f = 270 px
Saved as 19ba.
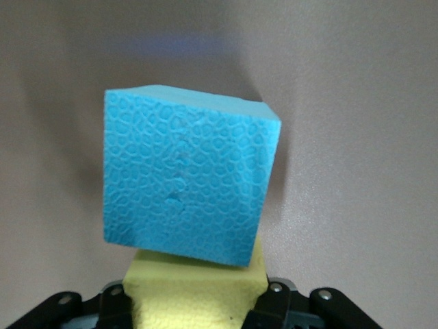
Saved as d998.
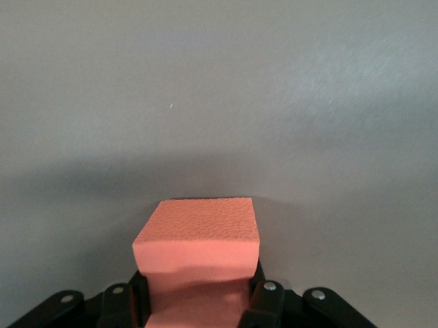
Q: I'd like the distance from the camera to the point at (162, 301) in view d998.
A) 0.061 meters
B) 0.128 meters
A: B
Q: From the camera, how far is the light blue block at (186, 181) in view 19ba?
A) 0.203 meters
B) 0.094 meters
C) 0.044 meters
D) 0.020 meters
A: B
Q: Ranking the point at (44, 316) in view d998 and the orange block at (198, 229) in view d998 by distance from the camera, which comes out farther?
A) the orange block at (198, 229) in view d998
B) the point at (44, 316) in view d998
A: A
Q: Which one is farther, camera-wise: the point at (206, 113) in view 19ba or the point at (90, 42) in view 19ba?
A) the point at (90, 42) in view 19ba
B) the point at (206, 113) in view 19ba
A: A
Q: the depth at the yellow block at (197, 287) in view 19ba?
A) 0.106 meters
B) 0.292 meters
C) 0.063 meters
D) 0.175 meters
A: A
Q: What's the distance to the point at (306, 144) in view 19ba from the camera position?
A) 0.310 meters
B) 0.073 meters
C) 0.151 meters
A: C
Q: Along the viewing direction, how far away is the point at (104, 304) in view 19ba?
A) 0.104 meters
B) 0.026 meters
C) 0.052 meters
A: A
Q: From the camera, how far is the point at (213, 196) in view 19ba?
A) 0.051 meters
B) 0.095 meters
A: B
